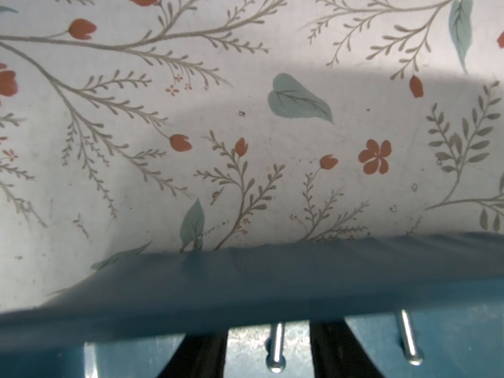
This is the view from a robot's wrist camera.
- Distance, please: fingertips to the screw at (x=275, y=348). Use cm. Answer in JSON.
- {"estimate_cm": 3.3}
